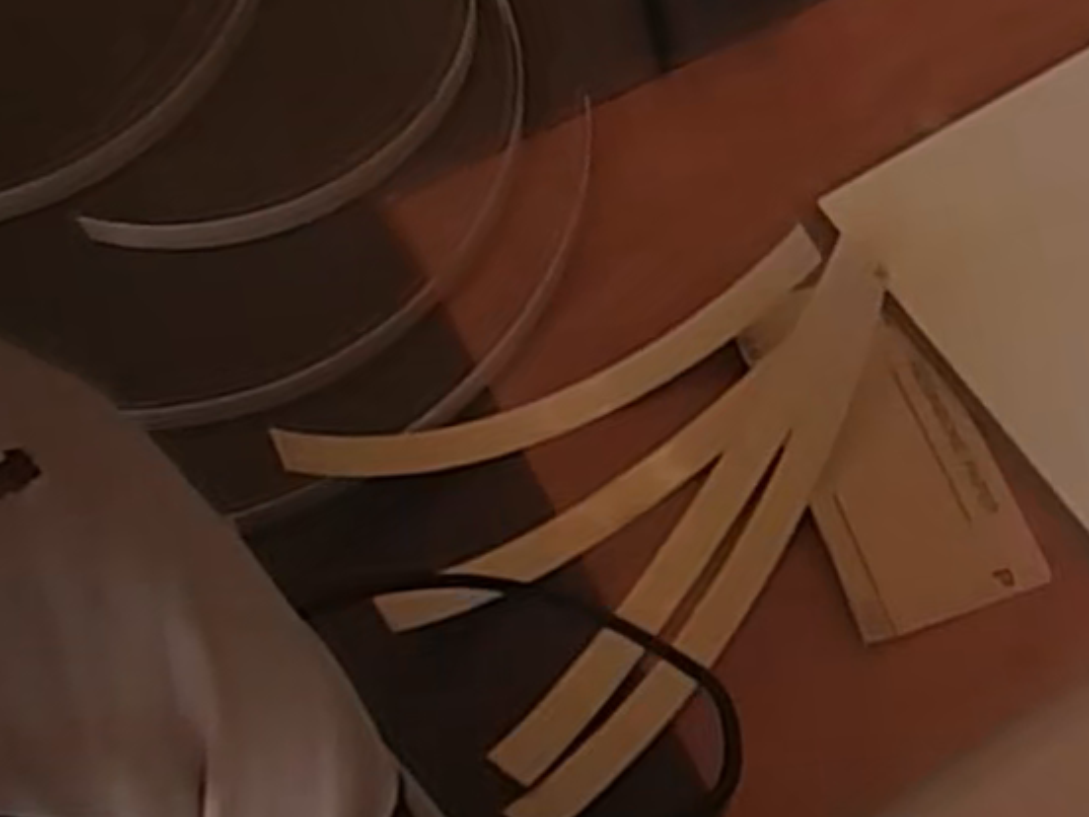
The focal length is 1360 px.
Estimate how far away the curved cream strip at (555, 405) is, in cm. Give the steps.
Opposite edges: (288, 471), (819, 263)
Real size: about 29.3 cm
Apparent size = sqrt((819 - 288)^2 + (471 - 263)^2) = 570 px
Depth = focal length * real size / apparent size = 1360 * 29.3 / 570 = 69.9 cm
